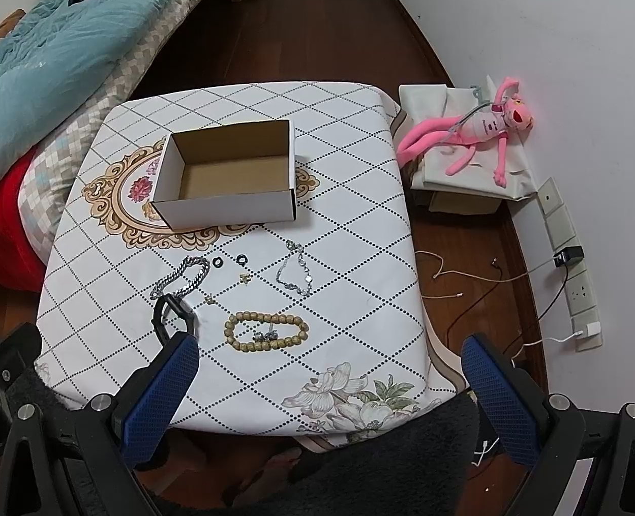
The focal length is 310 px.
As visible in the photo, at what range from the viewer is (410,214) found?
922 millimetres

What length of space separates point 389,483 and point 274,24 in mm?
1988

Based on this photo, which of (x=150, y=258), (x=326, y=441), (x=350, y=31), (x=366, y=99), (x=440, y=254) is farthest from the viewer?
(x=350, y=31)

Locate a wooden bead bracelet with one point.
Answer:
(265,332)

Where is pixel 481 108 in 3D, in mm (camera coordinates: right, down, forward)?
(475, -433, 744)

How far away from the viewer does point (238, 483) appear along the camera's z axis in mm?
609

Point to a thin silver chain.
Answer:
(295, 272)

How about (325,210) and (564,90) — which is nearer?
(325,210)

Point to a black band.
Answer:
[170,314]

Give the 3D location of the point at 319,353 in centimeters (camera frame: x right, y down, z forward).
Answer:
(0.2, 10.8, 34.5)

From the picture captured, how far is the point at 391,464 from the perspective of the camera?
28.8 cm

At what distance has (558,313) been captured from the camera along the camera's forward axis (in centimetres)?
62.3

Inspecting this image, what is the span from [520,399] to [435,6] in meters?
1.66

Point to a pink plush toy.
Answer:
(475, 133)

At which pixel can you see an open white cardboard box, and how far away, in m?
[226, 207], 0.367 m

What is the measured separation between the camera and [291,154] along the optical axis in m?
0.36

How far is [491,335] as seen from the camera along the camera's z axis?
77.5 centimetres

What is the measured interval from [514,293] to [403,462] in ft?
2.43

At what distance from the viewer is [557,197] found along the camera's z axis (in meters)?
0.61

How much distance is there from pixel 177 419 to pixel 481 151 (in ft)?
3.16

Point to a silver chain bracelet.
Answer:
(181, 278)

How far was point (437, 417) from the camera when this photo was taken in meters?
0.32

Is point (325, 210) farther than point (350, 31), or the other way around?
point (350, 31)
